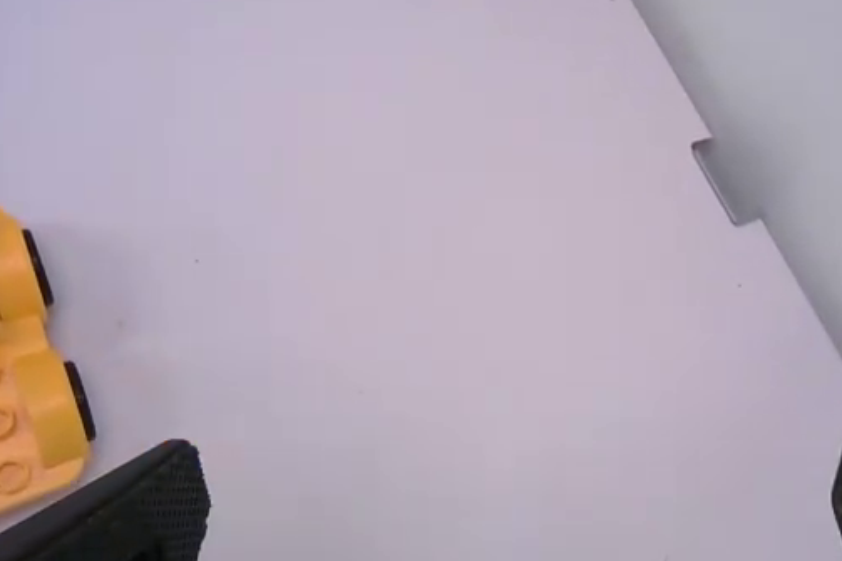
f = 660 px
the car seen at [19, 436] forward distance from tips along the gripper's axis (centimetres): 7.5
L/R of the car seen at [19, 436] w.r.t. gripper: left
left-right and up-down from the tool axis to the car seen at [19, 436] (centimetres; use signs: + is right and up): (-14.6, -6.4)
